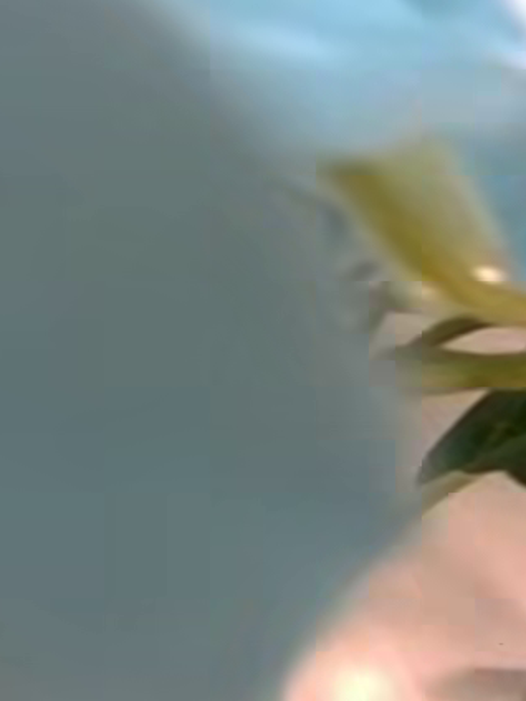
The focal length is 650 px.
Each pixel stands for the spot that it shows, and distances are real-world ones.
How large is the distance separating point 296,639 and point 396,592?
0.042 feet

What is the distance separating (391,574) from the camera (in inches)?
2.79

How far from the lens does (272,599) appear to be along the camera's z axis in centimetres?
7.3

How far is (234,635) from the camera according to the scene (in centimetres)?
7.3

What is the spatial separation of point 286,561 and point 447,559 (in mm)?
18

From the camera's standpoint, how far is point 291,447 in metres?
0.072

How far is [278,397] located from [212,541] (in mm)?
18

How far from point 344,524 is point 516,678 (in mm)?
53

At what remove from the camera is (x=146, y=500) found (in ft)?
0.237

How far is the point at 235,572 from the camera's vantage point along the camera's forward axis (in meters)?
0.073

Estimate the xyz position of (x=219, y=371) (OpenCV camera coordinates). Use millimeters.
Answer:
(-5, 2, 72)

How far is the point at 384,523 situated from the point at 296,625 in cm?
1.6

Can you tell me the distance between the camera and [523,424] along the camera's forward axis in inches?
2.58

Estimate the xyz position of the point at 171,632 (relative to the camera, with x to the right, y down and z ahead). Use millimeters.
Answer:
(-10, 32, 72)

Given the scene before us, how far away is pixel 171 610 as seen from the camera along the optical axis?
72 millimetres

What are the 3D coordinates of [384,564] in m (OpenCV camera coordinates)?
(0.014, 0.024, 0.071)

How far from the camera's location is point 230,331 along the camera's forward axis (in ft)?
0.235
